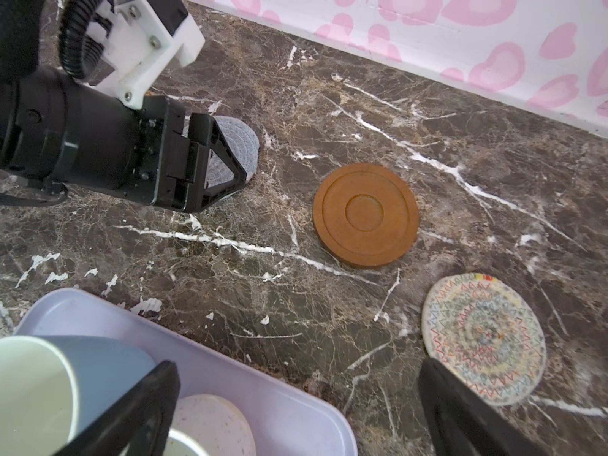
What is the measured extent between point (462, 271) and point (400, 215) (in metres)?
0.079

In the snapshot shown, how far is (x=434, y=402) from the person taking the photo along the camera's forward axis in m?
0.085

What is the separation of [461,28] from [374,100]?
13.2cm

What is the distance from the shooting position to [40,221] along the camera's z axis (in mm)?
266

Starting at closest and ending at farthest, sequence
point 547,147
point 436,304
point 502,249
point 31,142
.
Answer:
point 31,142, point 436,304, point 502,249, point 547,147

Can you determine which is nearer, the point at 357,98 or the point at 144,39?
the point at 144,39

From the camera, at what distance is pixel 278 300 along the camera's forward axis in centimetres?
24.6

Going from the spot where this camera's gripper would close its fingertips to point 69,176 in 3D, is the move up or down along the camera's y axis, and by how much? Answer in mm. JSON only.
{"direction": "up", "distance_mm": 78}

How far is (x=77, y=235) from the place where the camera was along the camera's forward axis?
0.861 ft

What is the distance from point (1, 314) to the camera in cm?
23.4

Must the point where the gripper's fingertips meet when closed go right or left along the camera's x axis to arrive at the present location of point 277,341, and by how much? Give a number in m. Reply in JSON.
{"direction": "left", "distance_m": 0.021}

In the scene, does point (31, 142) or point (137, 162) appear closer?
point (31, 142)

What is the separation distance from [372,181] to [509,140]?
185 millimetres

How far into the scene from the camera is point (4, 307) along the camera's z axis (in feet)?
0.777

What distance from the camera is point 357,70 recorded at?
1.148 feet

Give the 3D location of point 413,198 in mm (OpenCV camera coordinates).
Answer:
(115, -29, 274)

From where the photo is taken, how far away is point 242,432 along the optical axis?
0.176 m

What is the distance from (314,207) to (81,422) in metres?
0.218

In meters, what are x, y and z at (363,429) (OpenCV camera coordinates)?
(0.049, 0.156, 0.214)

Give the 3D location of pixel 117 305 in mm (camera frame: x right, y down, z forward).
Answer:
(-178, 70, 240)

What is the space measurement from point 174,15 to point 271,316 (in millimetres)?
235

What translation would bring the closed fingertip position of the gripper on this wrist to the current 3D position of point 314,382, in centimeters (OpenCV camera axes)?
(1.2, 7.6, 13.0)

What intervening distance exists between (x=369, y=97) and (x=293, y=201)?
0.563ft

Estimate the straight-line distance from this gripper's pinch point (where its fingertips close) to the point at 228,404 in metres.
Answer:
0.140

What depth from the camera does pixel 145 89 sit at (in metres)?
0.168

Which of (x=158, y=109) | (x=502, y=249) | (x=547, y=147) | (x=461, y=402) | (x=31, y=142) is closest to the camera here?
(x=461, y=402)
